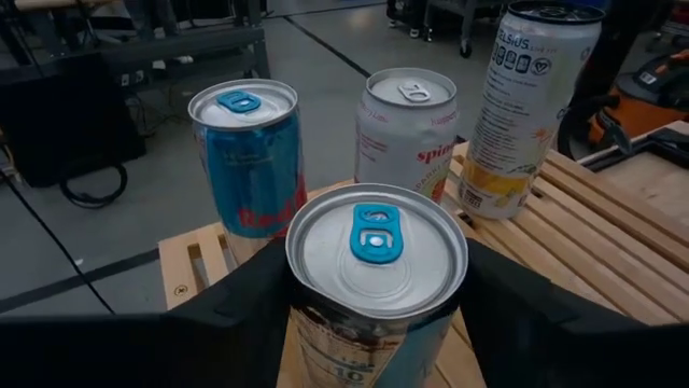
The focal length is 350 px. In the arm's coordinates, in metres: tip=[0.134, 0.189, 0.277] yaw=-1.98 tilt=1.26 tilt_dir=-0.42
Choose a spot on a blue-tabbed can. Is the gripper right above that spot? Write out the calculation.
Blue-tabbed can: at (375, 282)
Where the gripper would land: (378, 258)
Offset right in the image ~ -0.003 m
Offset up in the image ~ -0.020 m
Image right, in the arm's axes = (cos(yaw), sin(yaw)) = (cos(-1.98), sin(-1.98)) = (-0.398, -0.917)
Image up, in the arm's axes = (-sin(yaw), cos(yaw)) = (0.917, -0.398)
Move = offset right * image right + offset up * image up = -0.003 * (-0.398, -0.917) + (-0.020) * (0.917, -0.398) = (-0.017, 0.011) m
New position = tip + move = (0.134, 0.189) + (-0.017, 0.011) = (0.117, 0.200) m
Distance to move = sqrt((-0.017)**2 + 0.011**2) = 0.02025 m
Lined up (within 0.02 m)? 0.02025 >= 0.02, so no
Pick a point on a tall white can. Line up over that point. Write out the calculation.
Tall white can: at (526, 106)
Where the gripper would land: (378, 258)
Offset right in the image ~ 0.106 m
Offset up in the image ~ 0.136 m
Image right, in the arm's axes = (cos(yaw), sin(yaw)) = (cos(-1.98), sin(-1.98)) = (-0.398, -0.917)
Image up, in the arm's axes = (-sin(yaw), cos(yaw)) = (0.917, -0.398)
Move = offset right * image right + offset up * image up = 0.106 * (-0.398, -0.917) + 0.136 * (0.917, -0.398) = (0.083, -0.151) m
New position = tip + move = (0.134, 0.189) + (0.083, -0.151) = (0.217, 0.038) m
Distance to move = sqrt(0.083**2 + (-0.151)**2) = 0.172 m
Lined up already (within 0.02 m)? 0.172 >= 0.02, so no
